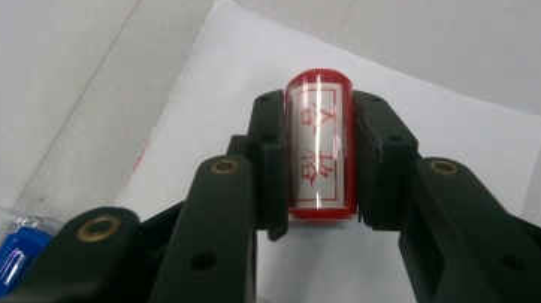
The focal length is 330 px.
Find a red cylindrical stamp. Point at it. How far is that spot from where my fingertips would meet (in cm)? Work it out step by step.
Where the fingertips would meet: at (308, 136), depth ~ 10.8 cm
Red cylindrical stamp: at (319, 112), depth ~ 10.3 cm
Ahead = object depth - fingertip depth = 10.3 - 10.8 = -0.5 cm
Right of the fingertips ~ 0.3 cm
Down from the fingertips ~ -0.7 cm
Distance = sqrt(ahead**2 + right**2 + down**2) = sqrt((-0.5)**2 + 0.3**2 + (-0.7)**2) = 0.9 cm
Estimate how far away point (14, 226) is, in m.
0.124
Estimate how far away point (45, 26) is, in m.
0.145
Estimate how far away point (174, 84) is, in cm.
13.9
